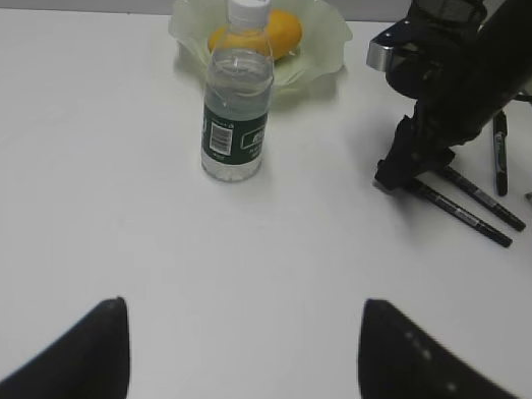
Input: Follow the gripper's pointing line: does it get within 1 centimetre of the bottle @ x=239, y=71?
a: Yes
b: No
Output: b
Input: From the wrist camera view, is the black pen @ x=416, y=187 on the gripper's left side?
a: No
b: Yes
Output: a
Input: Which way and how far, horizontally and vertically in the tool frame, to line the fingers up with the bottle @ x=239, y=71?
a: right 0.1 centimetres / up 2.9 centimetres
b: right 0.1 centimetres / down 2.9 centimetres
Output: a
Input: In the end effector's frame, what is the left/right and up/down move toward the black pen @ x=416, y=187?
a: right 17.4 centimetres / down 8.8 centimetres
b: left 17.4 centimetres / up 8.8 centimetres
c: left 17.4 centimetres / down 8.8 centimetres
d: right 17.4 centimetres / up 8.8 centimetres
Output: a
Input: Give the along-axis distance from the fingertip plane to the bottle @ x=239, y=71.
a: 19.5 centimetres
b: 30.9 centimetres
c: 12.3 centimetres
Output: b
